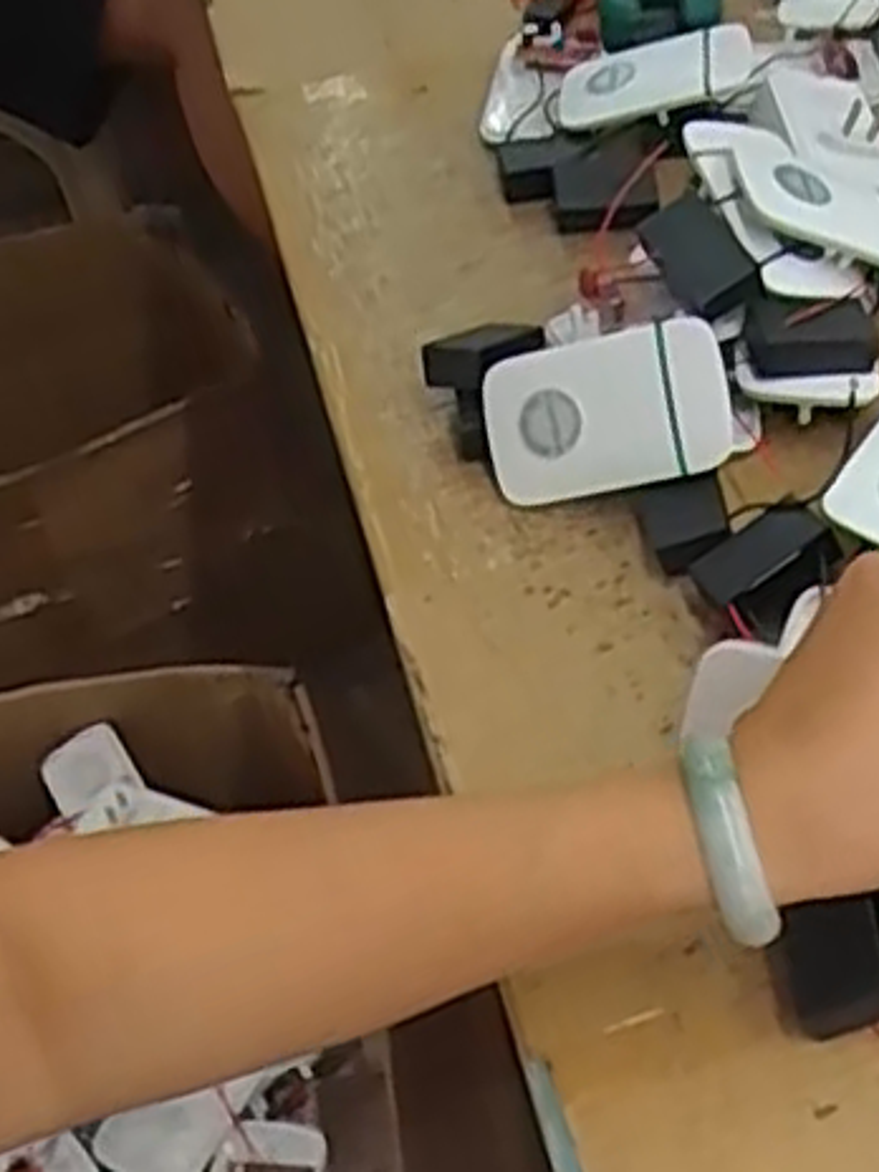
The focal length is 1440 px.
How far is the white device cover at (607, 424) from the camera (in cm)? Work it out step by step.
Opposite edges: (486, 440), (729, 386)
True size ≈ 9.6 cm
Size in pixels = √((729 − 486)² + (440 − 386)²) = 249 px
Distance = focal length × true size ÷ size in pixels = 1440 × 9.6 ÷ 249 = 55.5 cm
